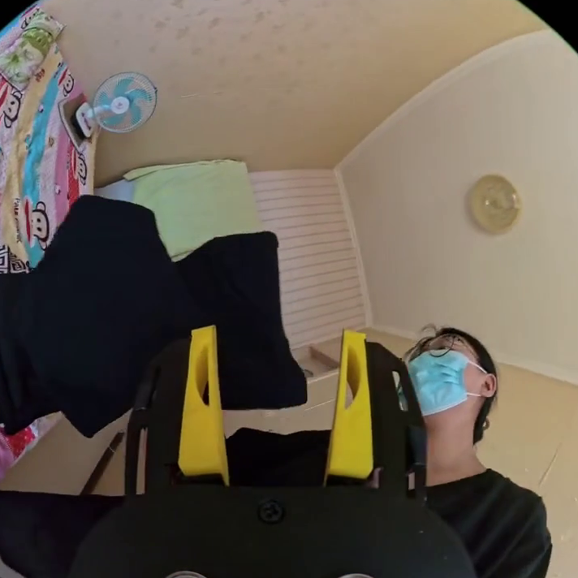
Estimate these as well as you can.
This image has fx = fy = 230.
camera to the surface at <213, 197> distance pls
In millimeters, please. 1924 millimeters, roughly.
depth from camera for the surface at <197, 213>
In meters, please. That's 1.859 meters.
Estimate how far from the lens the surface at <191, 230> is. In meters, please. Looks like 1.833 meters.
